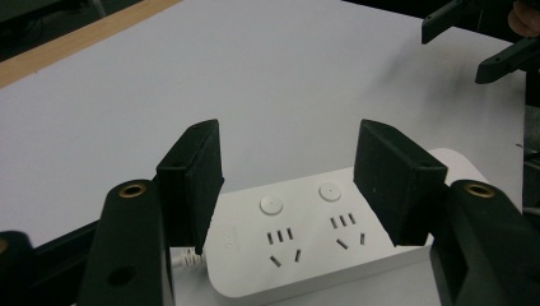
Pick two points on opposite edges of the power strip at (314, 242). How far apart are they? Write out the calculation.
Actual size ~ 7.1 cm
Endpoints: (301, 179), (324, 287)
Size in the image = sqrt((324 - 301)**2 + (287 - 179)**2) = 110 px
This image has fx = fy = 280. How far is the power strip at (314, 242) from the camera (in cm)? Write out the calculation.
Depth = focal length * actual size / size in the image = 280 * 7.1 / 110 = 18.1 cm
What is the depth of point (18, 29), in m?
1.732
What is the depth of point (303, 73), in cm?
33.8
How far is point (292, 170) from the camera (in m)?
0.243
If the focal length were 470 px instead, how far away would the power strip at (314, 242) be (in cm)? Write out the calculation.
Depth = focal length * actual size / size in the image = 470 * 7.1 / 110 = 30.3 cm
